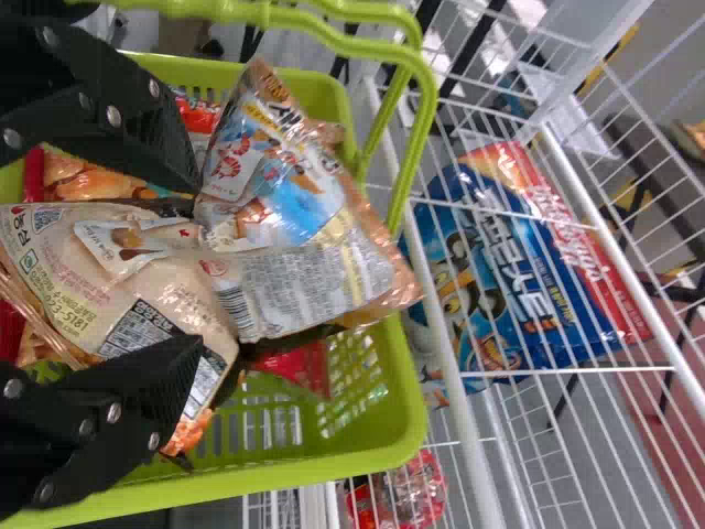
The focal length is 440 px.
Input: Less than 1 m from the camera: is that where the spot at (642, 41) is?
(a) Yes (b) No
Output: (b)
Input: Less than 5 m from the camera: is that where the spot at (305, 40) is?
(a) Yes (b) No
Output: (a)
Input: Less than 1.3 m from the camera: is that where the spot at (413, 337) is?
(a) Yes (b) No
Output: (a)
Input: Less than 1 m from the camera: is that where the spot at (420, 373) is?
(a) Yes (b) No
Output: (a)
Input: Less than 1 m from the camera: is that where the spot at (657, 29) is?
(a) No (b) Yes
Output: (a)
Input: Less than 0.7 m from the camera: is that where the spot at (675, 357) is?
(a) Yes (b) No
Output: (a)
